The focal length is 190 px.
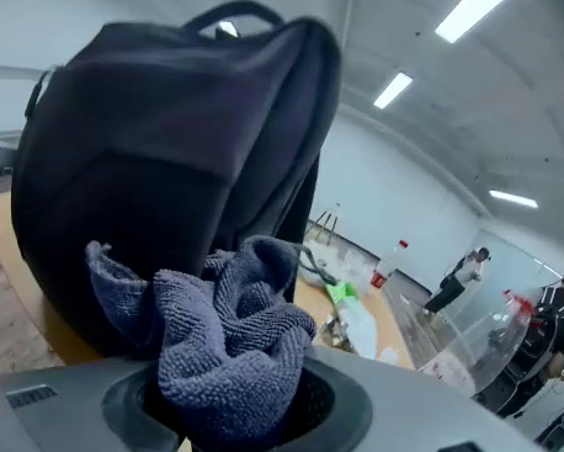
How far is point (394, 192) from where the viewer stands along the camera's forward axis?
4.243 m

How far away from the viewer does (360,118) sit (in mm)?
3984

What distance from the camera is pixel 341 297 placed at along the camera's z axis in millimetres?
496

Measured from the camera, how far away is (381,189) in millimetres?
4272

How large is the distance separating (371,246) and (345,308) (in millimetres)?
4609

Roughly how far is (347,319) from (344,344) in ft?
0.179

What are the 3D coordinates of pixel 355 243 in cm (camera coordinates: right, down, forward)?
(180.7, 39.7, 459.8)

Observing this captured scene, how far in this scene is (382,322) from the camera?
52.0 centimetres

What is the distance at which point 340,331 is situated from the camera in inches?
13.97

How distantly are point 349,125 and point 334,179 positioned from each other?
4.247ft

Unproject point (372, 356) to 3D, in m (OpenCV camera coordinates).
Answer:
(0.213, 0.275, 0.349)

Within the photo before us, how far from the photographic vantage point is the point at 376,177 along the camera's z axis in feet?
13.925

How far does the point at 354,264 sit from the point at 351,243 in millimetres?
4329

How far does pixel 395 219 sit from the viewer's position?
4.352m

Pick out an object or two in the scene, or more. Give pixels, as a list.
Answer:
- bunched cloth (218, 341)
